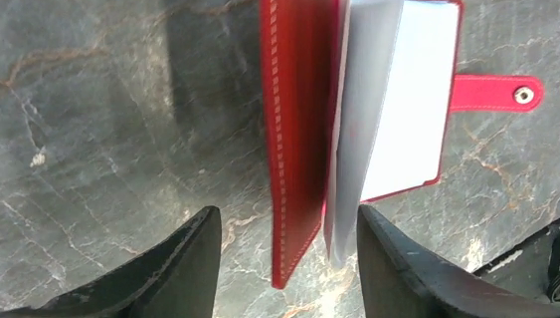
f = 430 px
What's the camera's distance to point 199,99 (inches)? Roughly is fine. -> About 7 in from the camera.
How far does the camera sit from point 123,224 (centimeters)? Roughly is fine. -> Estimated at 16 cm.
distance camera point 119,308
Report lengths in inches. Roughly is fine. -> Close to 3 in.
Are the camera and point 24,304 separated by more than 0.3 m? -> Nope.
